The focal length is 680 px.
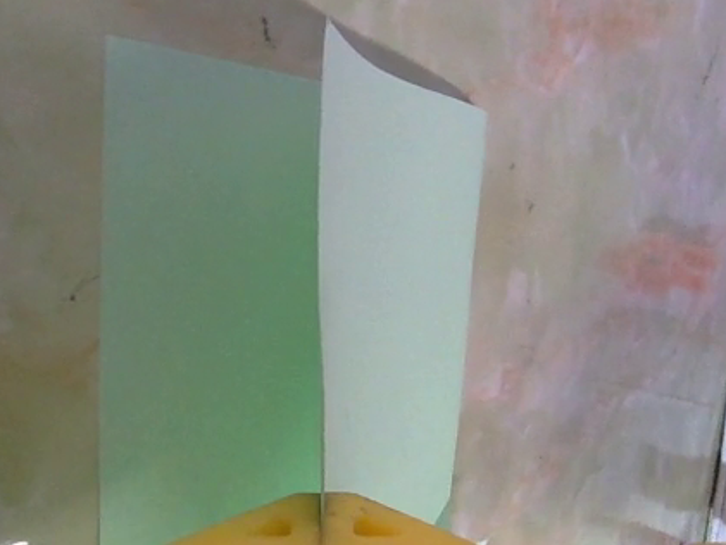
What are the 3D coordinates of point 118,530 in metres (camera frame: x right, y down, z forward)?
(-0.038, 0.040, 0.101)

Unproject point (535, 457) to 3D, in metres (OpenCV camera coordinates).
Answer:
(0.055, 0.060, 0.222)

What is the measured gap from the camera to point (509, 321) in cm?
19.5

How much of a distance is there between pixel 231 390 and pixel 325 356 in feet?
0.075

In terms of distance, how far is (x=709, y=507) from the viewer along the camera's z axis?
44.7 centimetres

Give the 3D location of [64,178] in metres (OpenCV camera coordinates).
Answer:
(-0.040, -0.013, 0.088)

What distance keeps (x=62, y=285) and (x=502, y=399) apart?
0.140 m

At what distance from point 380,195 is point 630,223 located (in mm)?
156

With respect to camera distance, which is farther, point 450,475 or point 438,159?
point 450,475

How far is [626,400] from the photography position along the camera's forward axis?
289 millimetres

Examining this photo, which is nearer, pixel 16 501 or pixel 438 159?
pixel 16 501

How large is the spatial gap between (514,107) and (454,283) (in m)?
0.052

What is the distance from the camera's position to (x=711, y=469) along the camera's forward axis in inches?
17.25

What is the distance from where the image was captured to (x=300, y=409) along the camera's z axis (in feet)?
0.422

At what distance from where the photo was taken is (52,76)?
0.085 metres

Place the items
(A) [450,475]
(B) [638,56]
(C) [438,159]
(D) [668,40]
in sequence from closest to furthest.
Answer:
(C) [438,159] < (A) [450,475] < (B) [638,56] < (D) [668,40]

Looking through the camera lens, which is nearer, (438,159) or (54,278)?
(54,278)

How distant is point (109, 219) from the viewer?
0.308 ft

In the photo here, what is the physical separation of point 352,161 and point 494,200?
0.195 ft

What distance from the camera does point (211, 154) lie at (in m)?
0.106

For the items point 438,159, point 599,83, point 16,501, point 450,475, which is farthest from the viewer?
point 599,83

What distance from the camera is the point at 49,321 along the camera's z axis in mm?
89
